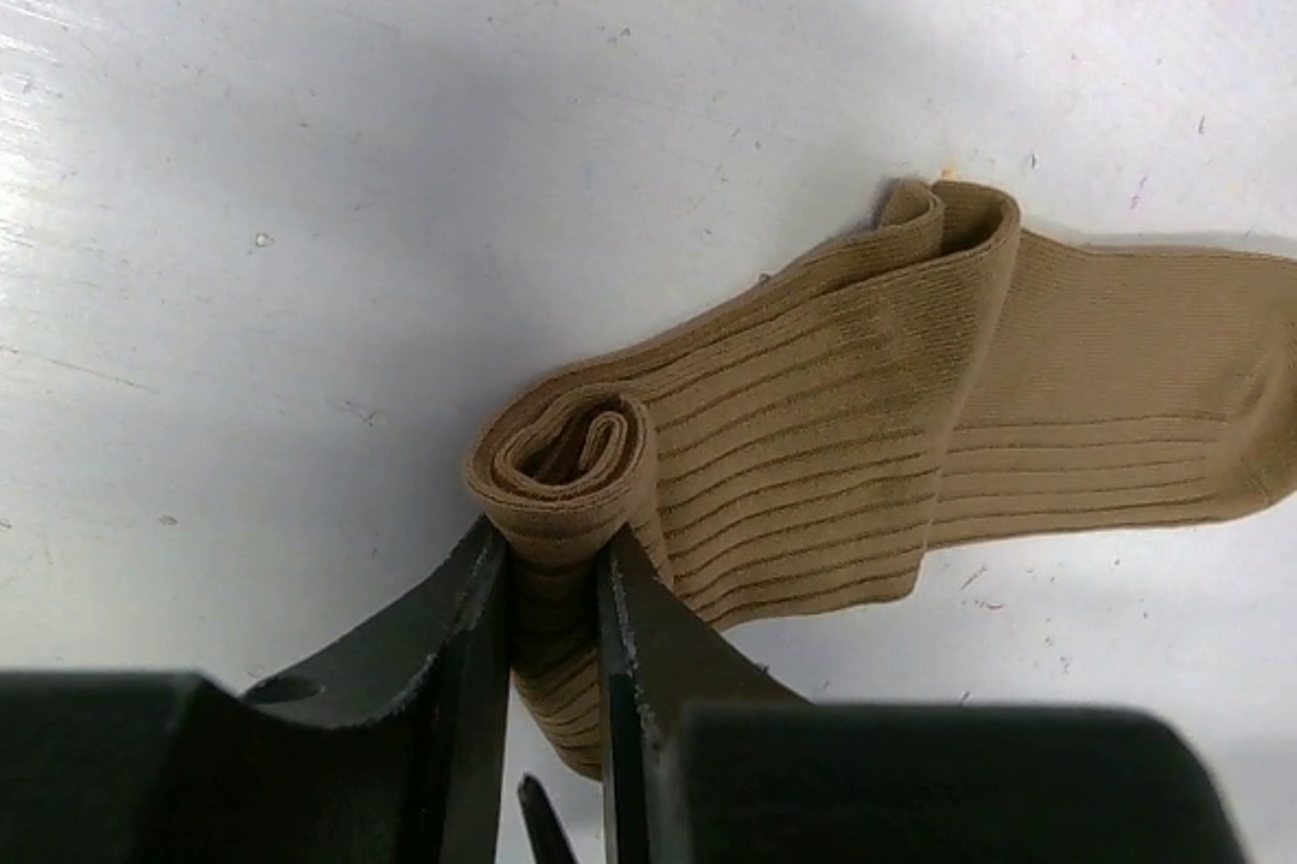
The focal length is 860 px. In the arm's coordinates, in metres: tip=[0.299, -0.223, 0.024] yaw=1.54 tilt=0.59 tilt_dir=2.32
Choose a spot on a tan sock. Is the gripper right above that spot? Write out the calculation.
Tan sock: at (954, 377)
Where the gripper would land: (559, 533)
Offset right in the picture ≈ 0.078 m
Offset up in the picture ≈ 0.019 m
Picture right, in the arm's axes = (cos(yaw), sin(yaw)) = (cos(1.54), sin(1.54)) = (0.031, 1.000)
Picture up, in the arm's axes = (-sin(yaw), cos(yaw)) = (-1.000, 0.031)
Move = offset right * picture right + offset up * picture up = 0.078 * (0.031, 1.000) + 0.019 * (-1.000, 0.031) = (-0.017, 0.079) m
Goal = tip + move = (0.299, -0.223) + (-0.017, 0.079) = (0.282, -0.144) m
Distance to move = sqrt((-0.017)^2 + 0.079^2) = 0.081 m
Lined up (within 0.02 m)? 0.081 >= 0.02, so no
